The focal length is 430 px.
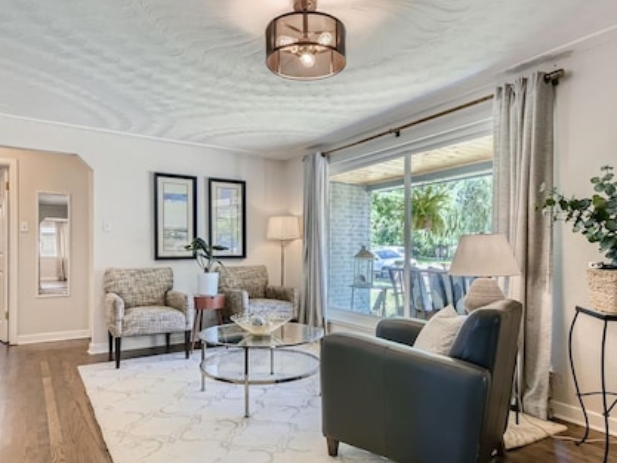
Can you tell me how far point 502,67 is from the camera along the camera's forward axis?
121 inches

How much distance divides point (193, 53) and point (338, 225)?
2780 millimetres

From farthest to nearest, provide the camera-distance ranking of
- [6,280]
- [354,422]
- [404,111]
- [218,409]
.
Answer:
[6,280]
[404,111]
[218,409]
[354,422]

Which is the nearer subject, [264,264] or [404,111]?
[404,111]

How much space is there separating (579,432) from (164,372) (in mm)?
3113

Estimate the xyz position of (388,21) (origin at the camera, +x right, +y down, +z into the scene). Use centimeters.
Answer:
(44, -115, 245)

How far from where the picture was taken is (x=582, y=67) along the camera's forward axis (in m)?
2.85

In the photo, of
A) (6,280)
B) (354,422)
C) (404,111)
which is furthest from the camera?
(6,280)

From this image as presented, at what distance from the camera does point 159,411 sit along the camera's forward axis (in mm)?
2803

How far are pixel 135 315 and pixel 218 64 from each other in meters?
2.45

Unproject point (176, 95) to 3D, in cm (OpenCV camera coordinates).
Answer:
(-108, -110, 354)

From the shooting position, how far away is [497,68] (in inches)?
122

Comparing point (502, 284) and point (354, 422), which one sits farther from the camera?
point (502, 284)

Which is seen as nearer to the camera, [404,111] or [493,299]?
[493,299]

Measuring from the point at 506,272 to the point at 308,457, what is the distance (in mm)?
1503

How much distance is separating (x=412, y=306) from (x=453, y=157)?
1.43 m

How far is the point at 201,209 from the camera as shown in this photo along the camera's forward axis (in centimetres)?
521

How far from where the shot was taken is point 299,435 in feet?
8.12

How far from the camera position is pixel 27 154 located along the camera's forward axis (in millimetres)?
5079

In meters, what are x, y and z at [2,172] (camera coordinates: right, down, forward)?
(-3.66, -0.70, 5.10)

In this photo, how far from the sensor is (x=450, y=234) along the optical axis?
3873 millimetres

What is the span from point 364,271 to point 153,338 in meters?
2.53

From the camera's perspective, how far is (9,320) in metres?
4.85
